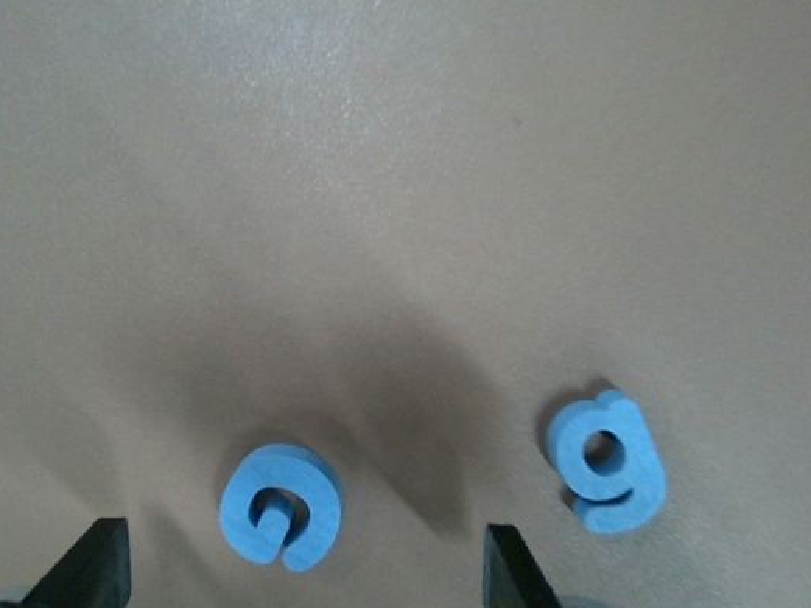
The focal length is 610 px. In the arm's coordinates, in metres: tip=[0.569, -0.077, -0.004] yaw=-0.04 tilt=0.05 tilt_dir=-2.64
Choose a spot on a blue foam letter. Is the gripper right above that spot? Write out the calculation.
Blue foam letter: at (273, 468)
Spot straight below the gripper: (308, 551)
Offset right in the image: about -0.008 m
Offset up in the image: about 0.026 m
Image right, in the arm's axes = (cos(yaw), sin(yaw)) = (cos(-0.04), sin(-0.04)) = (0.999, -0.040)
Image up, in the arm's axes = (-sin(yaw), cos(yaw)) = (0.040, 0.999)
Move = offset right * image right + offset up * image up = -0.008 * (0.999, -0.040) + 0.026 * (0.040, 0.999) = (-0.007, 0.026) m
Goal = tip + move = (0.569, -0.077) + (-0.007, 0.026) = (0.562, -0.051) m
Distance to move = sqrt((-0.007)^2 + 0.026^2) = 0.027 m
Lined up (within 0.02 m)? 0.027 >= 0.02, so no
